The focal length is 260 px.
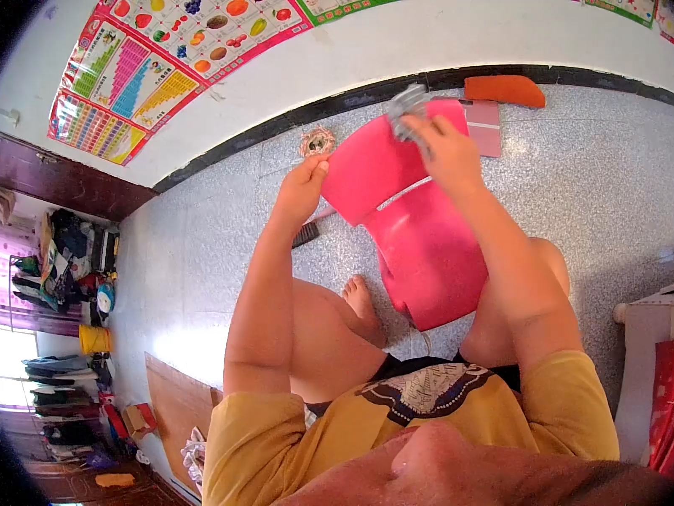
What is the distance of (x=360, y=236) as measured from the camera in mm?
862

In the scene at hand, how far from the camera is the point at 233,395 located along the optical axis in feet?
0.905

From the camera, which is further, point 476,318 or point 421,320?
point 421,320

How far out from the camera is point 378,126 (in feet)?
1.246

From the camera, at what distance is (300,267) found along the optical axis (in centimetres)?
93.2

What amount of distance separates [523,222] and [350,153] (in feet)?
2.008

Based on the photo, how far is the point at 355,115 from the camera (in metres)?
0.936

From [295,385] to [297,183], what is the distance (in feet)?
1.076

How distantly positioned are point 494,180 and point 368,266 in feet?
1.658

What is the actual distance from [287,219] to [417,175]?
11.30 inches

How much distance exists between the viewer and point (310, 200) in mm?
369

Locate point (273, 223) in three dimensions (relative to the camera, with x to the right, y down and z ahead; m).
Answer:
(-0.089, -0.041, 0.356)

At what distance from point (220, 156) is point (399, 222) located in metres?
1.040

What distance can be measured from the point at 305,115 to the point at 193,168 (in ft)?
2.361

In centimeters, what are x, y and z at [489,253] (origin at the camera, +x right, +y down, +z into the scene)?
(22.5, 0.1, 33.6)

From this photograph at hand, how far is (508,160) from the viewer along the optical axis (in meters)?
0.683

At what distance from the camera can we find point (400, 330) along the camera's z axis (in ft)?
2.510

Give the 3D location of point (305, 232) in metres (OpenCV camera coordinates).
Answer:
(-0.112, -0.075, 0.932)

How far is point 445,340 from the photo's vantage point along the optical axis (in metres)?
0.709
